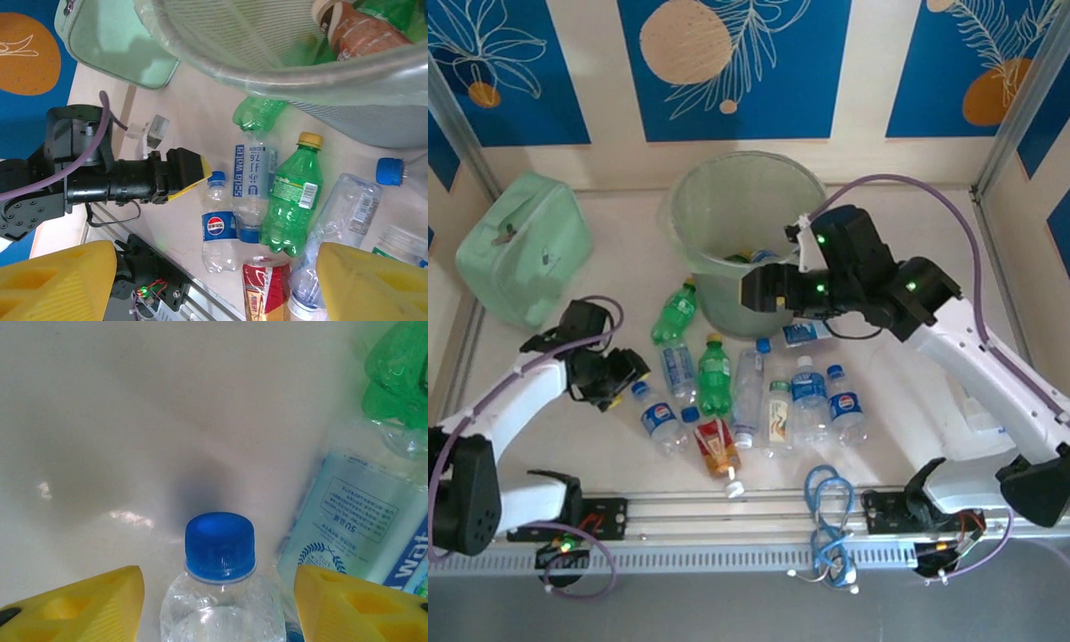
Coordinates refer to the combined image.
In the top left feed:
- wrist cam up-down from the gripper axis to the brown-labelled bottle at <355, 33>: Up 7 cm
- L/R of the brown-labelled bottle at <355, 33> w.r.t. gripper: Right
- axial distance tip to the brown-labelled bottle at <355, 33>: 21 cm
